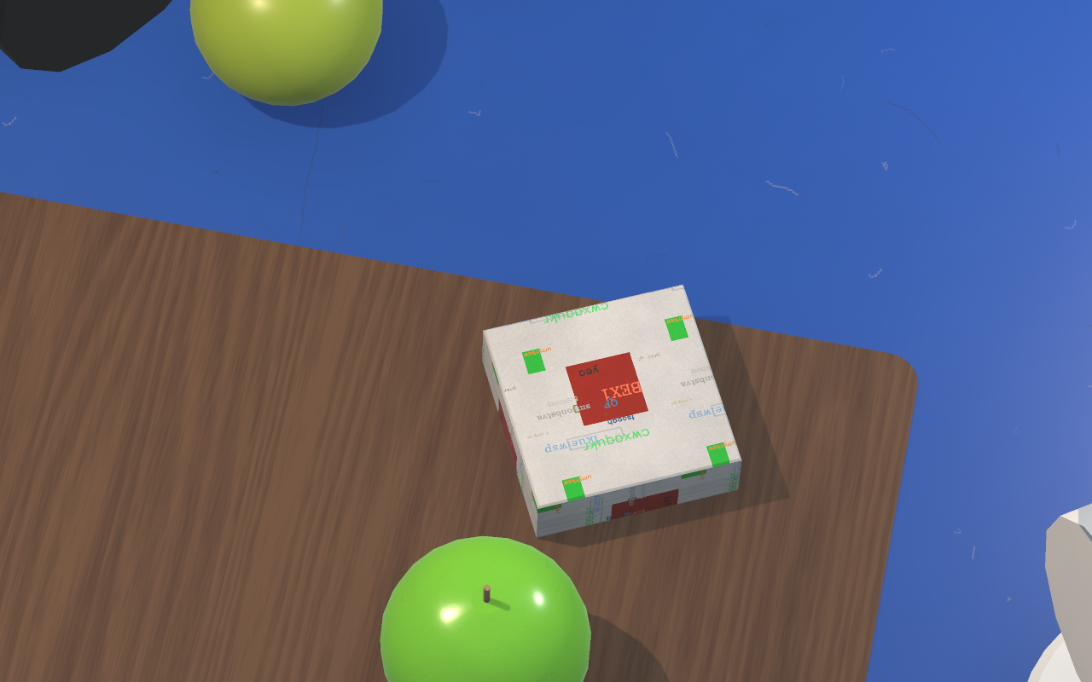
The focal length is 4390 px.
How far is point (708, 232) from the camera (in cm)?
176.7
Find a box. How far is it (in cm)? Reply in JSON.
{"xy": [611, 410], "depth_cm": 169.7}
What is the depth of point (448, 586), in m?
1.61
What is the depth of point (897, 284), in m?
1.76
